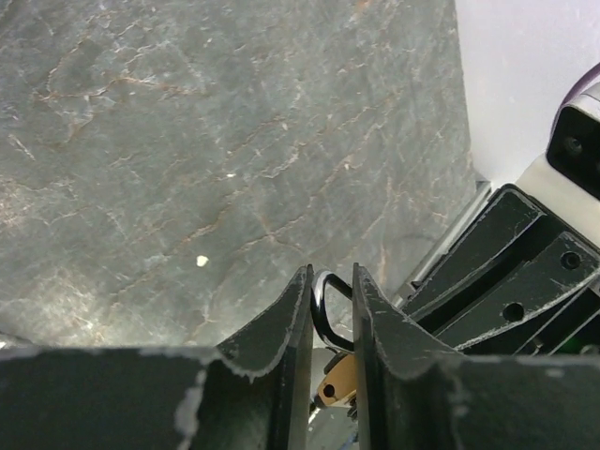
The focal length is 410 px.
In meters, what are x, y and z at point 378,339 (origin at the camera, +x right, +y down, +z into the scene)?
(0.016, 0.023, 0.082)

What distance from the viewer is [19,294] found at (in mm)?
180

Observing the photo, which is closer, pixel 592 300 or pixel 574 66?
pixel 592 300

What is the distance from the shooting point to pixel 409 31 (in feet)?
1.370

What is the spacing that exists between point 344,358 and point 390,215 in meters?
0.257

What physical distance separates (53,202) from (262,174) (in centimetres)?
12.4

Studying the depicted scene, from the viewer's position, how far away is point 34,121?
0.592ft

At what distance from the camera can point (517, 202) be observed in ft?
0.615

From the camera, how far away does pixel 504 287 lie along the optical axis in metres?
0.175

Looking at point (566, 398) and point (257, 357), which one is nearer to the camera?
point (566, 398)

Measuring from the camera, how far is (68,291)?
19.3 cm

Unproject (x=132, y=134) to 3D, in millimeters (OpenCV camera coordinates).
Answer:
(-83, -45, 211)

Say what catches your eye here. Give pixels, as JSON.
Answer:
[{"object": "steel shackle", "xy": [322, 302]}]

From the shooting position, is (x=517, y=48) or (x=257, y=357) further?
(x=517, y=48)

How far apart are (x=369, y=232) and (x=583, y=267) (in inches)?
8.70

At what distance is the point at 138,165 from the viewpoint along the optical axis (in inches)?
8.41

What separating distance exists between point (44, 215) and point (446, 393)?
196 millimetres

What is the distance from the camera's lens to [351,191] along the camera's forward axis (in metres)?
0.352
